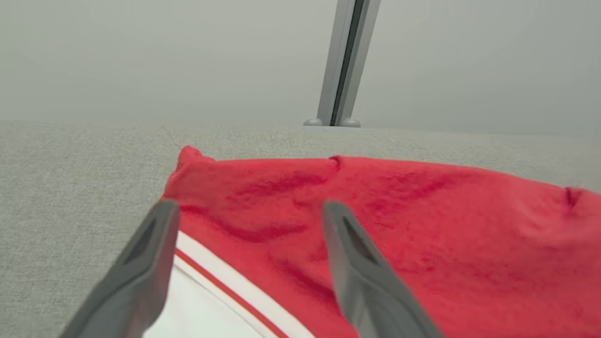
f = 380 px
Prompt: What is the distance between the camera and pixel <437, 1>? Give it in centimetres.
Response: Pixel <437, 1> sits about 66.9 cm away.

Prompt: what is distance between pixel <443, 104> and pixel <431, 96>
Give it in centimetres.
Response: Around 3.3 cm.

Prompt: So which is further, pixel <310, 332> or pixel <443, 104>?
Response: Probably pixel <443, 104>.

